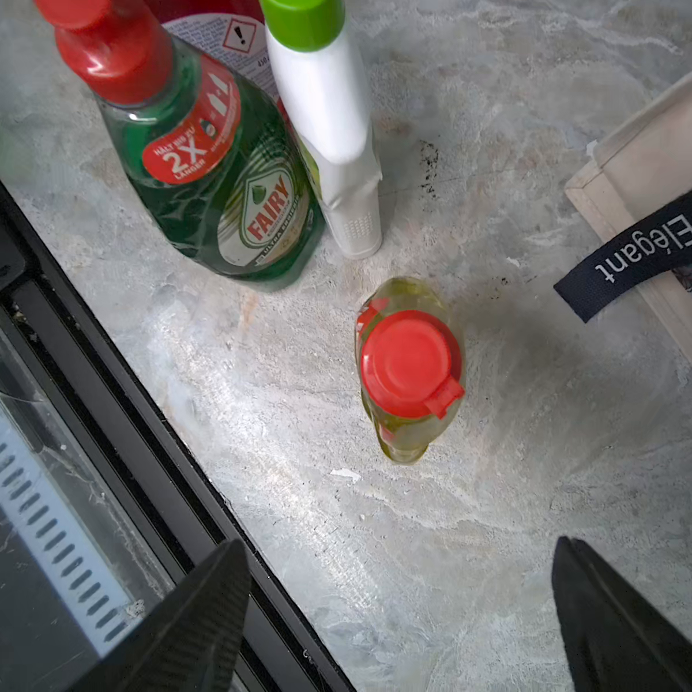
Input: What would it take, sideways and vertically, for the arm to point at the red cap at 111,39 (mm)?
Output: 84 millimeters to the left / 111 millimeters up.
Input: Is the white bottle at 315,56 located on the left relative to the gripper in this image?
Output: Yes.
Input: How far does the hand have to reach forward to get level with the white bottle (mm)?
Output: 116 millimeters.
Input: Guess how far the red cap at 111,39 is from the lens. (Unit: mm)
Output: 114 millimeters.
